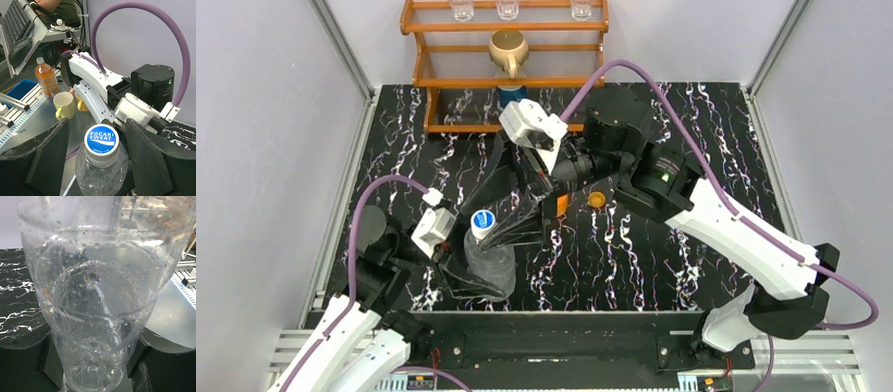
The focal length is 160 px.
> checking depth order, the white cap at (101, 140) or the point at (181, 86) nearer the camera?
white cap at (101, 140)
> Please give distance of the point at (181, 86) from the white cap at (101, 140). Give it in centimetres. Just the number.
10.6
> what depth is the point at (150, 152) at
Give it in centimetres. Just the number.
7.6
